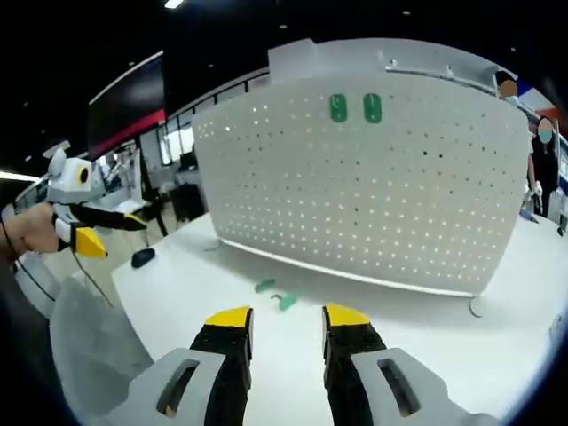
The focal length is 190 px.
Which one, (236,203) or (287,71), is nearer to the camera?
(236,203)

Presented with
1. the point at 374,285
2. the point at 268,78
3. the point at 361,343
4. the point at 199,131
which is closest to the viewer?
the point at 361,343

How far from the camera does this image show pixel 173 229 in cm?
253.1

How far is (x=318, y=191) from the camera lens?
31.7 cm

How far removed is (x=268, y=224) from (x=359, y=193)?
0.209 m

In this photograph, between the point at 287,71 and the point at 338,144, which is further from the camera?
the point at 287,71

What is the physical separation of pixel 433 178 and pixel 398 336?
248mm

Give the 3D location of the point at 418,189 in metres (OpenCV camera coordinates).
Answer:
(0.194, -0.045, 0.228)

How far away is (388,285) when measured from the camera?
0.321 m

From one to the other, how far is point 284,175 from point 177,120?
607.0 cm

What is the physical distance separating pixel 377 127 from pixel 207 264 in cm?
47.3

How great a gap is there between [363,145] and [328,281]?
0.264 m

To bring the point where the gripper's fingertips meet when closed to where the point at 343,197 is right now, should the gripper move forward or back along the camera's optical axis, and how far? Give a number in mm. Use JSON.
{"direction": "forward", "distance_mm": 171}

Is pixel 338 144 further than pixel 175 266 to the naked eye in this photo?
No

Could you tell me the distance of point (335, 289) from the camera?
33.8 cm

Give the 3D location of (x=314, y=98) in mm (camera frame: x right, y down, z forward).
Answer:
(42, -188, 245)

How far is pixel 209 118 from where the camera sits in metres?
0.362

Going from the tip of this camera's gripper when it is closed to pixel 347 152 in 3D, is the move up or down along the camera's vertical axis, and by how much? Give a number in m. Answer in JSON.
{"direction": "up", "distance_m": 0.158}

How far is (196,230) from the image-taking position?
629mm

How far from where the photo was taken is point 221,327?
77mm

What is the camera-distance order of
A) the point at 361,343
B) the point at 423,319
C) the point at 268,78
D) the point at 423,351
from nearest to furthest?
the point at 361,343, the point at 423,351, the point at 423,319, the point at 268,78

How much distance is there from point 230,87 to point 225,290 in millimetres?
4650

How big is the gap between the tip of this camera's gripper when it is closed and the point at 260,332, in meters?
0.200

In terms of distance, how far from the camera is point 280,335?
0.261m

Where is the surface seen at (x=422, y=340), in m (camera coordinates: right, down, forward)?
(0.216, 0.193, 0.194)

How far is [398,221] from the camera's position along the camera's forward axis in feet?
0.872

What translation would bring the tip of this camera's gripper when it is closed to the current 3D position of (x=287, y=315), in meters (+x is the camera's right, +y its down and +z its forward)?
(-0.012, 0.111, 0.170)
